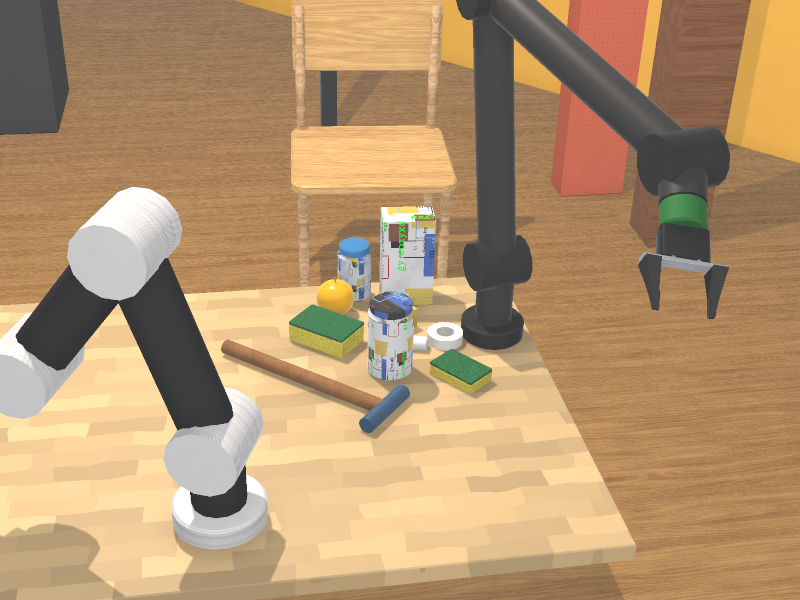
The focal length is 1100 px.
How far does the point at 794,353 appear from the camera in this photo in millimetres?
3070

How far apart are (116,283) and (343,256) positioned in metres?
0.748

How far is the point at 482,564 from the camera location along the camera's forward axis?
147.8cm

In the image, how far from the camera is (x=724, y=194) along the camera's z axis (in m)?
3.973

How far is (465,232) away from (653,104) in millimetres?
2133

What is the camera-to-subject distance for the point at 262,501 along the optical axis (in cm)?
151.3

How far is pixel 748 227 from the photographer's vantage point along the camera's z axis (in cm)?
374.6

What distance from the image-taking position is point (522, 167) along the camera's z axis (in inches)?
162.78

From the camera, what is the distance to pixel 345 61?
10.176 ft

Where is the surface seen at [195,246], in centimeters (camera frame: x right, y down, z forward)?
(-65.7, -17.2, 352.3)

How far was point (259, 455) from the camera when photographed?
5.427 ft

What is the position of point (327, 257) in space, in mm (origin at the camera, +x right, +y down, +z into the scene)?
(-230, -135, 3483)

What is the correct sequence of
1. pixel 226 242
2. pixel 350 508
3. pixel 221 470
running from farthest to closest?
pixel 226 242
pixel 350 508
pixel 221 470

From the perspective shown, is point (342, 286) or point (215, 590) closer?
point (215, 590)

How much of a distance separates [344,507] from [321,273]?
1879 mm

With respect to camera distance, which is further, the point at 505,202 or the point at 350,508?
the point at 505,202

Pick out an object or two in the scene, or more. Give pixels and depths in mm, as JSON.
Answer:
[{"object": "sponge", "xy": [460, 371], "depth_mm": 1817}]

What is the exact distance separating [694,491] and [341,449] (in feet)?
3.903
